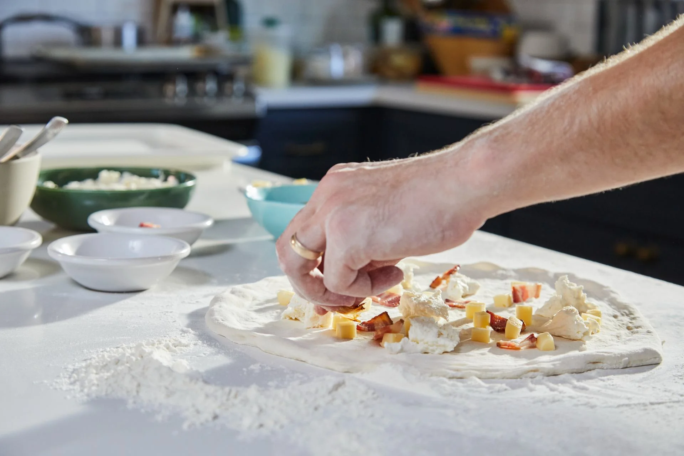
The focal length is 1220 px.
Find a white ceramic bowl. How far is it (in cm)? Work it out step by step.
Position in the image: (118, 259)
Edge pixels: (48, 253), (185, 256)
Apparent size = sqrt((185 - 48)^2 + (256 - 253)^2) = 137 px
Physical size: about 11.0 cm
Distance = focal length * physical size / apparent size = 1220 * 11.0 / 137 = 98.0 cm
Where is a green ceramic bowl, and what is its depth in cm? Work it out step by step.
Position in the image: (100, 200)
Edge pixels: (31, 203), (193, 186)
Apparent size = sqrt((193 - 31)^2 + (203 - 186)^2) = 163 px
Physical size: about 15.4 cm
Distance = focal length * physical size / apparent size = 1220 * 15.4 / 163 = 115.3 cm
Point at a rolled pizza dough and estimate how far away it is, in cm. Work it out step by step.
Position in the image: (469, 358)
Edge pixels: (208, 324), (660, 341)
Apparent size = sqrt((660 - 208)^2 + (341 - 324)^2) = 452 px
Physical size: about 33.0 cm
Distance = focal length * physical size / apparent size = 1220 * 33.0 / 452 = 89.1 cm
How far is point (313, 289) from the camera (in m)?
0.894
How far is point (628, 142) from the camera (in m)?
0.795
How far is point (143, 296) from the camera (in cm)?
98.7
